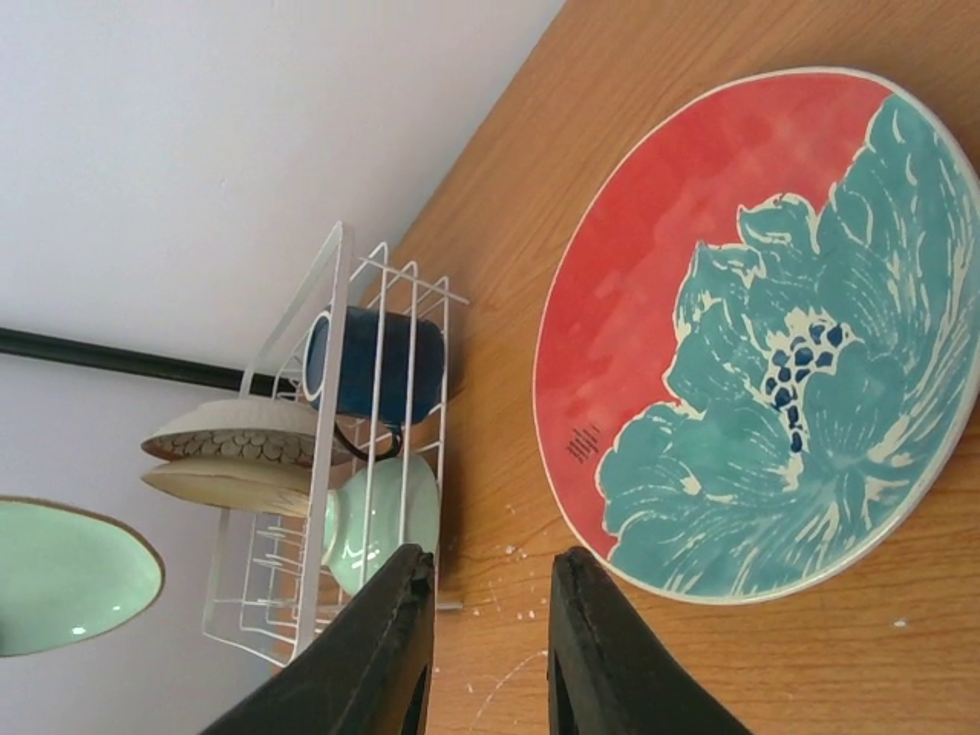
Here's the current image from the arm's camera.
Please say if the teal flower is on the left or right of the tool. right
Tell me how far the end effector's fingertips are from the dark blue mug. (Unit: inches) 13.9 inches
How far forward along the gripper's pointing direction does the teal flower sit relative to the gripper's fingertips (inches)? 5.0 inches
